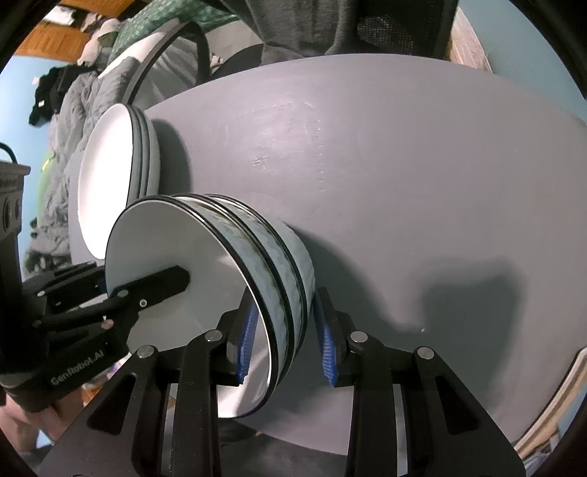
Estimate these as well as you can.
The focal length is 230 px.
Quick one: depth of the point at column 177, row 355? Answer in cm.
Answer:
6.7 centimeters
Does the point at column 465, row 276 fall at a range of less than 30 centimeters from the camera?
Answer:
yes
What's the depth to the point at column 293, row 143? Answer in cm.
Answer:
16.0 centimeters
